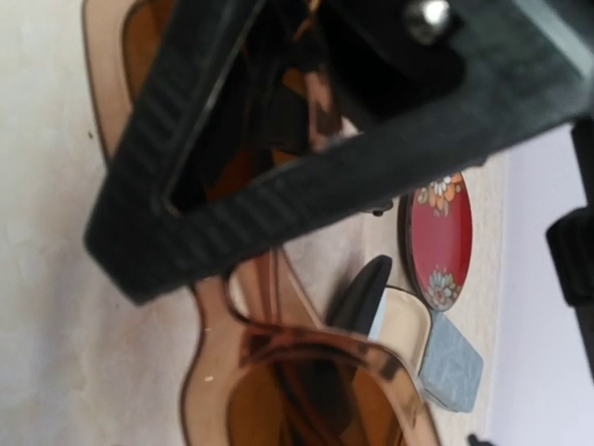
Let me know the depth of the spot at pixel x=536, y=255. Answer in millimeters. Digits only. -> 675
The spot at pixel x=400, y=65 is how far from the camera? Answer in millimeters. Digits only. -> 71
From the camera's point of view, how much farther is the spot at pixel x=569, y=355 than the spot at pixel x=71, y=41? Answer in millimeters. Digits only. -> 417
